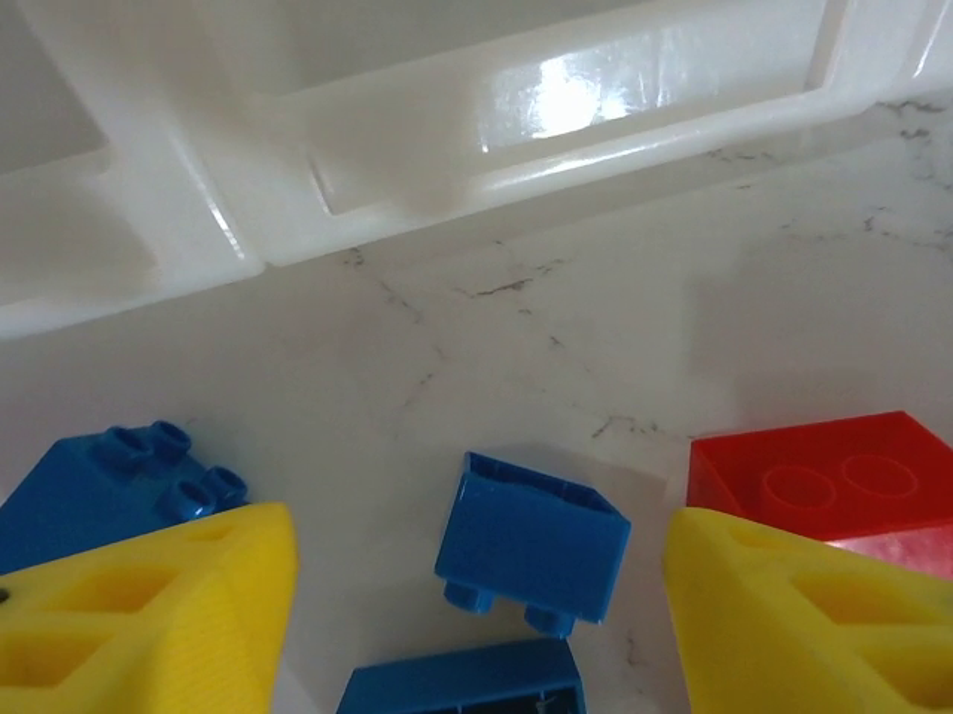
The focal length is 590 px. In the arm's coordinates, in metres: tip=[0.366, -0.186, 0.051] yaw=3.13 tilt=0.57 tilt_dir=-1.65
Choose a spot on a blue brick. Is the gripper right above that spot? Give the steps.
Blue brick: at (529, 537)
Where the gripper would land: (478, 523)
Gap right in the picture ≈ 0.009 m
Gap up in the picture ≈ -0.003 m
Picture right, in the arm's axes = (cos(yaw), sin(yaw)) = (cos(3.13), sin(3.13)) = (-1.000, 0.012)
Picture up, in the arm's axes = (-sin(yaw), cos(yaw)) = (-0.012, -1.000)
Move = gap right × picture right + gap up × picture up = 0.009 × (-1.000, 0.012) + (-0.003) × (-0.012, -1.000) = (-0.009, 0.003) m
New position = tip + move = (0.366, -0.186) + (-0.009, 0.003) = (0.357, -0.183) m
Length of the move = √((-0.009)² + 0.003²) = 0.009 m
Lined up (within 0.02 m)? 0.009 < 0.02, so yes
